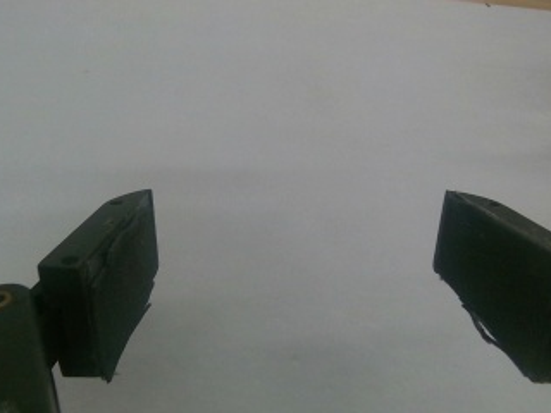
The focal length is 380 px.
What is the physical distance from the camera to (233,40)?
230 millimetres

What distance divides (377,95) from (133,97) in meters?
0.14

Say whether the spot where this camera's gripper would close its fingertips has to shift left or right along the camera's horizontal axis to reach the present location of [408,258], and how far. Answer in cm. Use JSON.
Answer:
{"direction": "right", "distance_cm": 5.0}

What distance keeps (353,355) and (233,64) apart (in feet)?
0.55

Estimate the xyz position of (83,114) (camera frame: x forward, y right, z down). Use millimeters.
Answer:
(168, -88, -42)

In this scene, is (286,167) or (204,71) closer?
(286,167)

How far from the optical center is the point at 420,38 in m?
0.28

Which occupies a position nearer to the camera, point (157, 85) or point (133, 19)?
point (157, 85)

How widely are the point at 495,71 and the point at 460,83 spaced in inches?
1.65

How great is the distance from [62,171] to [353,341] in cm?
12.9

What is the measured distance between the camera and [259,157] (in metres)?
0.17

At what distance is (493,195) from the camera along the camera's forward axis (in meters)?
0.19

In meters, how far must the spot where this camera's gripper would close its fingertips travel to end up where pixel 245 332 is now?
0.04

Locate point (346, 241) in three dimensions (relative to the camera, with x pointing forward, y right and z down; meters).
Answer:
(0.155, 0.029, 0.014)

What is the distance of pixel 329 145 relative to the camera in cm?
18.9

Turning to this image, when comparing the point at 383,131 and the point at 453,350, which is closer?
the point at 453,350

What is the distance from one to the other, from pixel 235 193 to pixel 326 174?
0.04m

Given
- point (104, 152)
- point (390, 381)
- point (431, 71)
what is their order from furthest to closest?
1. point (431, 71)
2. point (104, 152)
3. point (390, 381)

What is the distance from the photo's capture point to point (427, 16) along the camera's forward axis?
1.011 feet

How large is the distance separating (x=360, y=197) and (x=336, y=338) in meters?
0.07

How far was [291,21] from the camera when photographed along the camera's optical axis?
0.26 metres

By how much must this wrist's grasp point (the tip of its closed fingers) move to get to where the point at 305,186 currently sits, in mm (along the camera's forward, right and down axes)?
(57, 9, -11)

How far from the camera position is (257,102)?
0.20 m

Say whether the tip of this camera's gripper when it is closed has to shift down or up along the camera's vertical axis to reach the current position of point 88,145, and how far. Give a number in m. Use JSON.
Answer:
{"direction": "up", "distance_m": 0.029}

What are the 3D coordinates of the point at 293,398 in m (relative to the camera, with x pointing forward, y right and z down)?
(0.114, 0.005, 0.058)

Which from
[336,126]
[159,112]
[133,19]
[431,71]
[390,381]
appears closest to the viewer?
[390,381]

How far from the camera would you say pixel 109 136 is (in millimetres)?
163
